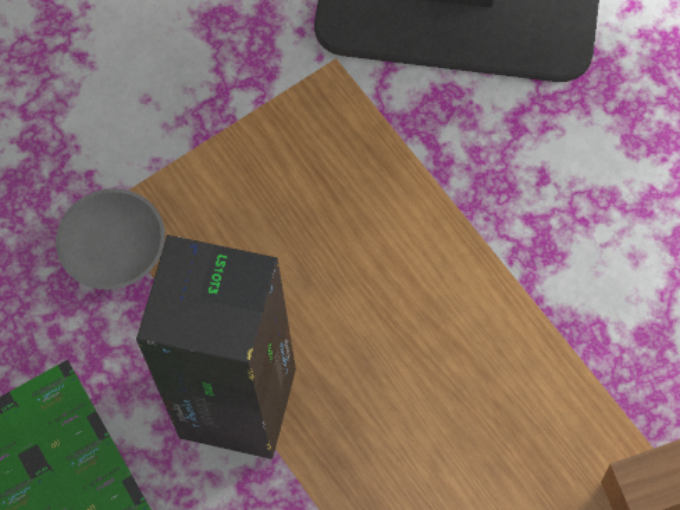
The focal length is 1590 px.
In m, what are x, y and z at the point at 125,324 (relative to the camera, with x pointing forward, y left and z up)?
(1.174, 0.158, -0.051)

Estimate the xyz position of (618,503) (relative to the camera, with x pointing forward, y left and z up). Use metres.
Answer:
(1.089, -0.190, -0.170)

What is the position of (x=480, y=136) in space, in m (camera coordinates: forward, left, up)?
(1.226, -0.108, 0.091)

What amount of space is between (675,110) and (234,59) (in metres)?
0.345

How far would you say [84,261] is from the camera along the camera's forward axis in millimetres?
1190

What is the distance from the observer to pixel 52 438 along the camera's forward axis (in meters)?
1.117

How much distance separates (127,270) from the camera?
1.186 meters

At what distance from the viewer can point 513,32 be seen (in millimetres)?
1248

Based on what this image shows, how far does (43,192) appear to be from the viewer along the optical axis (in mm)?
1217

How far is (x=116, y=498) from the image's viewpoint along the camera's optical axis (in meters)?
1.100

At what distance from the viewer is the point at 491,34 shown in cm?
124.8

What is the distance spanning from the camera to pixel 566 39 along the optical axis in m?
1.245

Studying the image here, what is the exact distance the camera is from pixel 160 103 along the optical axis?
4.082 feet
